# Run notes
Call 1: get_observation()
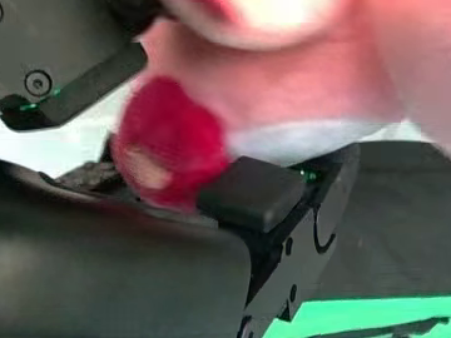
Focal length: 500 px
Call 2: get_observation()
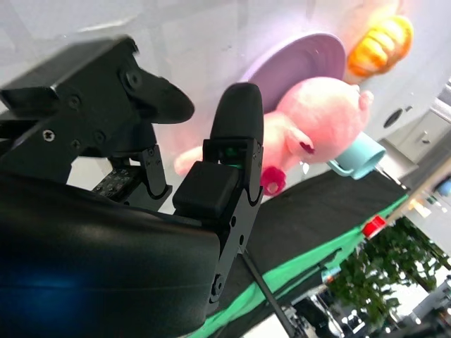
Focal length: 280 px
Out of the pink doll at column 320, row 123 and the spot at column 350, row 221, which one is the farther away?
the spot at column 350, row 221
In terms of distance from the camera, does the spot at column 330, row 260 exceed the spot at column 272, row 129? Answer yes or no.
yes
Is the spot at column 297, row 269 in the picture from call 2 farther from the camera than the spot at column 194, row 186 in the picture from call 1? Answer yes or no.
yes
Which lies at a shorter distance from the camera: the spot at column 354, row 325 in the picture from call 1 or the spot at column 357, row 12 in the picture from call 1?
the spot at column 357, row 12 in the picture from call 1
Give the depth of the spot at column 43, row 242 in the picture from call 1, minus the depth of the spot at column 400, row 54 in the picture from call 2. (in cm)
-32.5 cm
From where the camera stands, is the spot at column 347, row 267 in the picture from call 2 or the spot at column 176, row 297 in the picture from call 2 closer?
the spot at column 176, row 297 in the picture from call 2
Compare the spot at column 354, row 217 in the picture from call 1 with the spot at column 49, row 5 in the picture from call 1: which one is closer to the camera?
the spot at column 49, row 5 in the picture from call 1
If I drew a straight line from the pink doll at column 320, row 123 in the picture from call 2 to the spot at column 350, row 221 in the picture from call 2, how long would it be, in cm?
72.0 cm
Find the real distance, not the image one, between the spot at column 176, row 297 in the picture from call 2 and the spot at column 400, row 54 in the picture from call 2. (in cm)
44.8 cm
